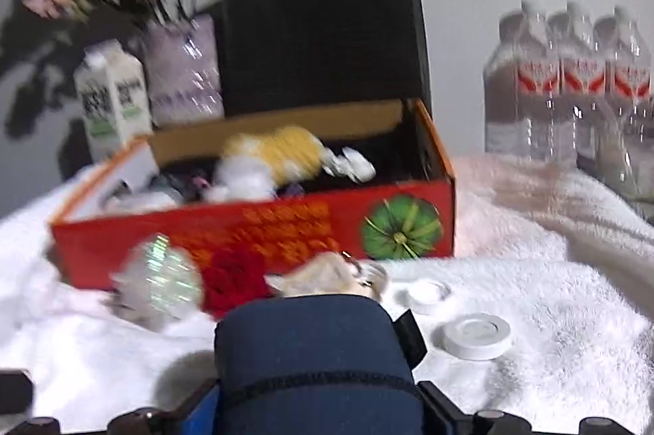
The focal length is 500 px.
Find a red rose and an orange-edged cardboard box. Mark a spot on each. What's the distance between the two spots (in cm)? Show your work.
Red rose: at (236, 281), depth ≈ 34.1 cm
Orange-edged cardboard box: at (405, 218), depth ≈ 33.8 cm
Gap in the image plane ≈ 12.5 cm
Depth gap = 34.1 − 33.8 = 0.3 cm
Total distance = √(gap in the image plane² + depth gap²) = √(12.5² + 0.3²) = 12.5 cm
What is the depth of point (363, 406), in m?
0.108
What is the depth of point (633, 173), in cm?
34.5
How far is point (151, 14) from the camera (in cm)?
58.5
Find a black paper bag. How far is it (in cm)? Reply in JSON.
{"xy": [324, 14], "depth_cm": 53.7}
